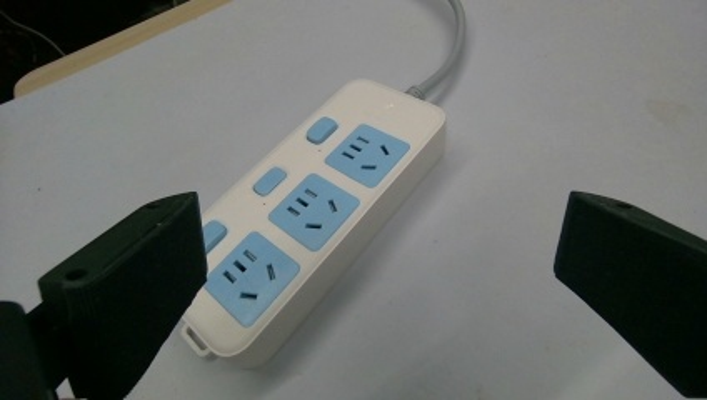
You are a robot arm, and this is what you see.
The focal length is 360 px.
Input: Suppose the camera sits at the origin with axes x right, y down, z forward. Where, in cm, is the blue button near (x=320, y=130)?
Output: [-1.8, -3.9, 20.1]
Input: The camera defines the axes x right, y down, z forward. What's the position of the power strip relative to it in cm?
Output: [-2.8, 1.0, 17.3]
